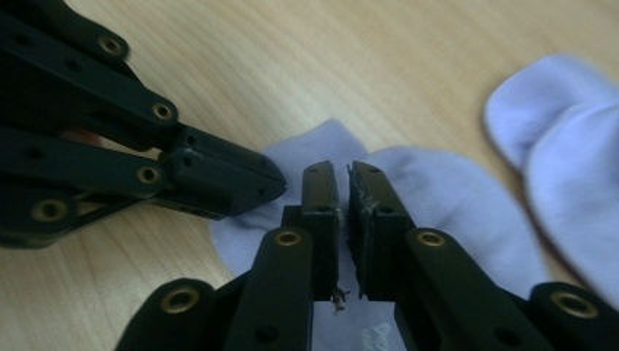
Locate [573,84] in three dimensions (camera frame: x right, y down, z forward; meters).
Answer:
(0.112, -0.039, 0.134)

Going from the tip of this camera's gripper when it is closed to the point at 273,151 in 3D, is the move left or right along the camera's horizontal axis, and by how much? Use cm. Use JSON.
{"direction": "left", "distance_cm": 2.3}

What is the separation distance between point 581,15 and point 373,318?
19.4 centimetres

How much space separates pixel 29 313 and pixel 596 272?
0.200 metres

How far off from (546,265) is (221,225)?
0.127 metres

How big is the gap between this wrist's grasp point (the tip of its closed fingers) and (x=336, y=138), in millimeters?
33

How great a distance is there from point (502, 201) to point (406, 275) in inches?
3.07

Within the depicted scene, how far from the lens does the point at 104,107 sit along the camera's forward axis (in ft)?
0.284

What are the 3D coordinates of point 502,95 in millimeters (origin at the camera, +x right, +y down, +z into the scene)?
(86, -35, 140)

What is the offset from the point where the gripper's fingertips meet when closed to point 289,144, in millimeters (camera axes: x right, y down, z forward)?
(-17, -19, 20)

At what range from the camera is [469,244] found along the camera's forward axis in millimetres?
102

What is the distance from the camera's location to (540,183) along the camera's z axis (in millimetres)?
121

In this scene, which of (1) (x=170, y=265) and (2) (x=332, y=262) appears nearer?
(2) (x=332, y=262)

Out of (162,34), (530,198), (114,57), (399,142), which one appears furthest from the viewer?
(162,34)

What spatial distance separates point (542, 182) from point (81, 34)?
161mm

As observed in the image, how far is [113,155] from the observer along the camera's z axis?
0.079m

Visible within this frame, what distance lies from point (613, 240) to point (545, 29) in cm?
11.6

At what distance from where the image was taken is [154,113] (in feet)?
0.312

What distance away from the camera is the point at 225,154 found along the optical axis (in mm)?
105

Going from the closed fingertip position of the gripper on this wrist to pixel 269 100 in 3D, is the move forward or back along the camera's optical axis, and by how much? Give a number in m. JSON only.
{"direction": "forward", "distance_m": 0.035}

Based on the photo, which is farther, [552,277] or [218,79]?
[218,79]

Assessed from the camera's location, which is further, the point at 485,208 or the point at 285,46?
the point at 285,46

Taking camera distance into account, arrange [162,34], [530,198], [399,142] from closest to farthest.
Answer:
1. [530,198]
2. [399,142]
3. [162,34]

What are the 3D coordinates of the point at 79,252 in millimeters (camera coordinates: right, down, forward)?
(-89, 30, 122)

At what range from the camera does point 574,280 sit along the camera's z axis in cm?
12.1

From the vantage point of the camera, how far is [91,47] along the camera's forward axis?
0.284 ft

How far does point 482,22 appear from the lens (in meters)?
0.167
